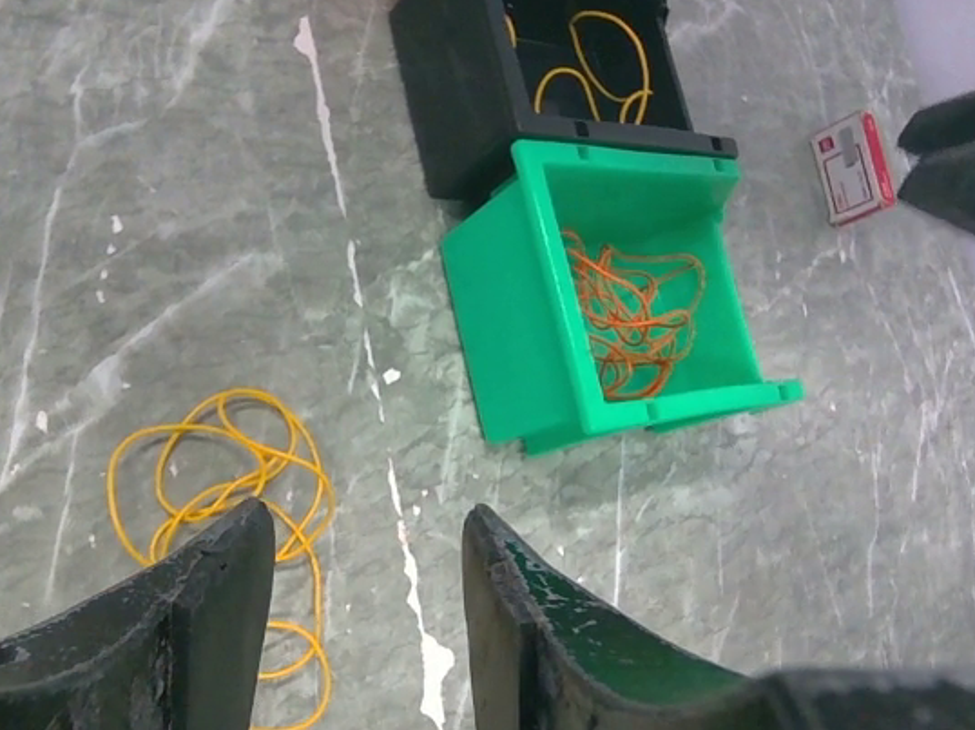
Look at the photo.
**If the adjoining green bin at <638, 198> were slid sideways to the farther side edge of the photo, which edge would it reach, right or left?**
Left.

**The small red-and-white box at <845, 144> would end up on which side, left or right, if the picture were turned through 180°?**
Left.

